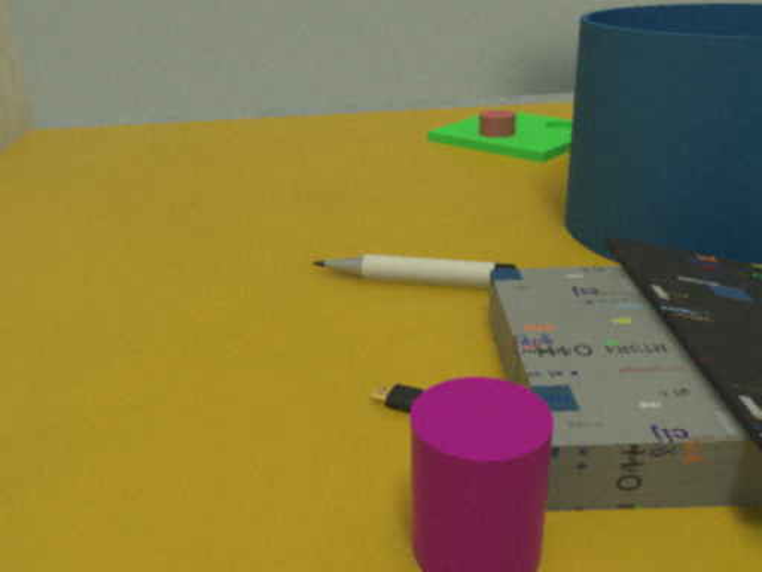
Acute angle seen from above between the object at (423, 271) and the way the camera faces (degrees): 76
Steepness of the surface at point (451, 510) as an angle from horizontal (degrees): 90
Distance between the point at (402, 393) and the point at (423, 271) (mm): 106
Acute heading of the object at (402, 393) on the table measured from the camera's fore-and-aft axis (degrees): 65
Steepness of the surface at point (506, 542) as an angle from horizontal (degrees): 90
